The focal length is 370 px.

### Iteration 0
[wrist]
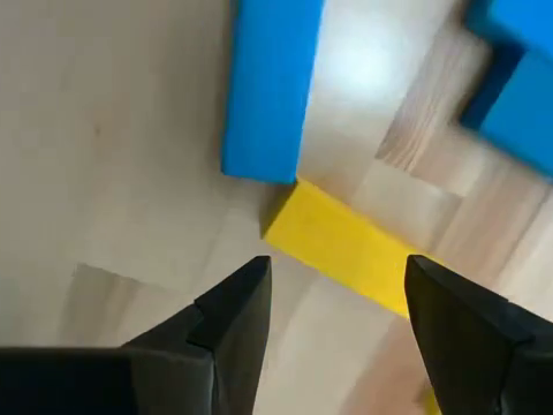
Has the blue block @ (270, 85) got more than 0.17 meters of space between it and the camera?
No


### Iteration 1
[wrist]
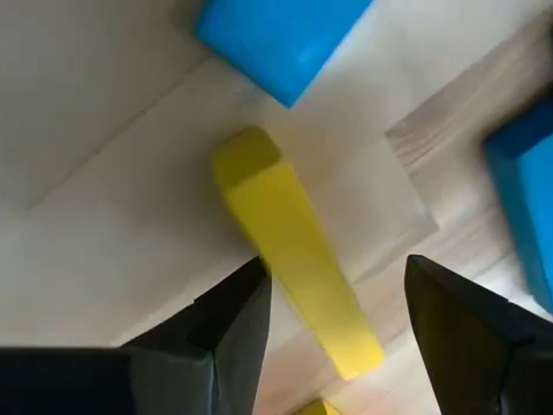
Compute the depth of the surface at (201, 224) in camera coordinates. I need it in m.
0.103

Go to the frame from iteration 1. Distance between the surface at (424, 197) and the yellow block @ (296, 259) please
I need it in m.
0.051

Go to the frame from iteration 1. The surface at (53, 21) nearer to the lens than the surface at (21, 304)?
Yes

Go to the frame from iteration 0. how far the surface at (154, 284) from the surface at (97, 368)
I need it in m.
0.118

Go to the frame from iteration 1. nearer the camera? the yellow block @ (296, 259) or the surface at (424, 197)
yellow block @ (296, 259)

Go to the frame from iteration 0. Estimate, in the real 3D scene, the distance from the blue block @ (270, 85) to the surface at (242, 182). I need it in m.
0.038

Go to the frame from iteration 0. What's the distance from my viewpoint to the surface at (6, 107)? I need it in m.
0.125

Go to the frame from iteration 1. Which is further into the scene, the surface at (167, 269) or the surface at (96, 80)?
surface at (167, 269)

